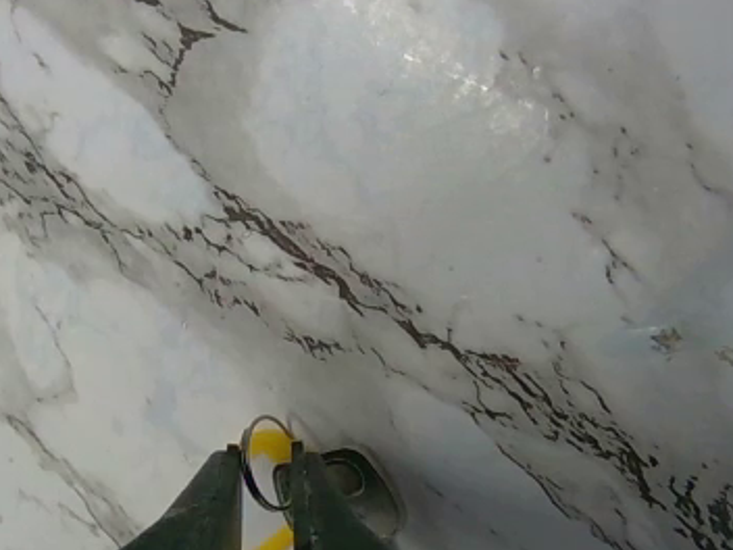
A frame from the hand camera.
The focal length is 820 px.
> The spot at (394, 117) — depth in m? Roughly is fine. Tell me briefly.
About 0.12 m.
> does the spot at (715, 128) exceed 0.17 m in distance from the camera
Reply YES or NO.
NO
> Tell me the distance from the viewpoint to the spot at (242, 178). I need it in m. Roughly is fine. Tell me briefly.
0.14 m from the camera.
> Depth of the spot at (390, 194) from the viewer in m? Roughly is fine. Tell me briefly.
0.13 m, roughly.
